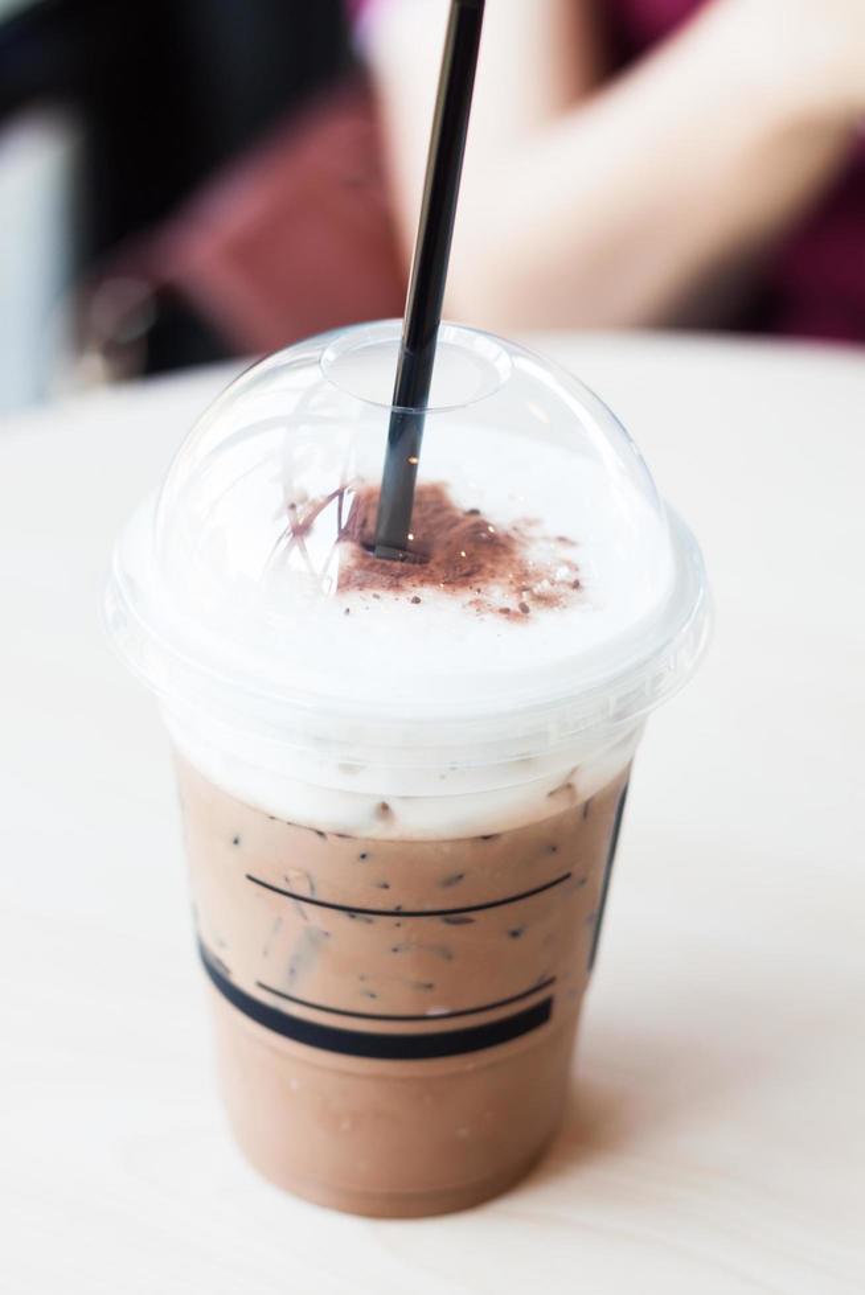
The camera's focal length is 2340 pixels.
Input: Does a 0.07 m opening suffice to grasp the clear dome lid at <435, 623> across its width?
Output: no
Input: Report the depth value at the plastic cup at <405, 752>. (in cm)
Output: Looking through the camera, the plastic cup at <405, 752> is about 37.2 cm away.
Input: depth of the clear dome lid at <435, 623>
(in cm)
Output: The clear dome lid at <435, 623> lies at roughly 38.1 cm from the camera.
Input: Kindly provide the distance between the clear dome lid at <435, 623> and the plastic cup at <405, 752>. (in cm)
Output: In the real scene, the clear dome lid at <435, 623> and the plastic cup at <405, 752> are separated by 2.3 cm, point to point.
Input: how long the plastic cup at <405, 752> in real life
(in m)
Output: In the real world, the longest dimension of the plastic cup at <405, 752> is about 0.152 m.
